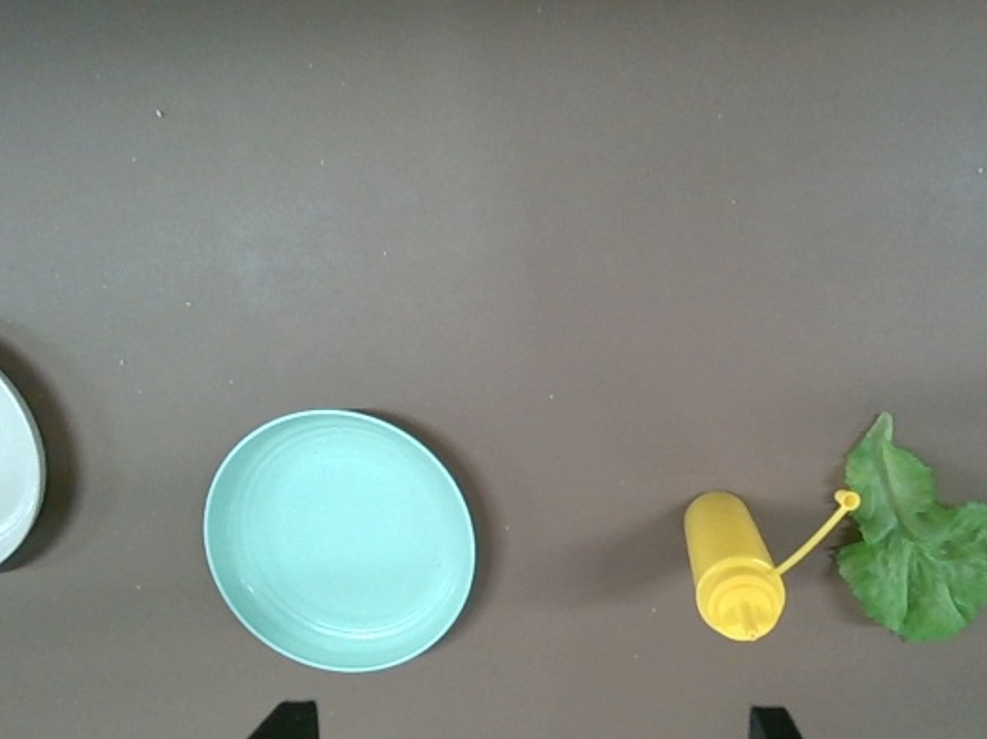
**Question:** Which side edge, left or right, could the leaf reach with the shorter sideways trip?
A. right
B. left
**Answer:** A

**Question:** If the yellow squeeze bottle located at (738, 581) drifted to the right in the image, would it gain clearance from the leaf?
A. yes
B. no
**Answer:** B

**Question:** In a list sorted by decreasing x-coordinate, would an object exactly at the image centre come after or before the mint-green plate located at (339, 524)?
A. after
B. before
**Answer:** B

